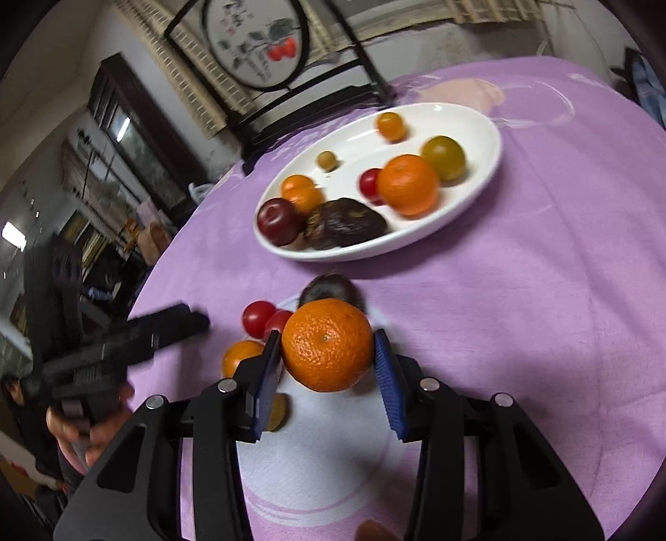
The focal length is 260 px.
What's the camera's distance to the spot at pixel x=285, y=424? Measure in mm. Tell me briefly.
Estimated at 140 millimetres.
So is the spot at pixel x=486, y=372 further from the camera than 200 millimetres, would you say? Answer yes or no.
no
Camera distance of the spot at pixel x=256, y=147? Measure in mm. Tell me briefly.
Around 556 millimetres.
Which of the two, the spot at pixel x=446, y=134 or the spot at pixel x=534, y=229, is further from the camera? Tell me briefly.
the spot at pixel x=446, y=134
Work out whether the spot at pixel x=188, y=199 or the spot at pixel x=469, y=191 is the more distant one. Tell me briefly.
It's the spot at pixel x=188, y=199.
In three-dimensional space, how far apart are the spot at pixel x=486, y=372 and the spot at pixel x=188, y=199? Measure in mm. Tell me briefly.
Roughly 1785 millimetres in a straight line.
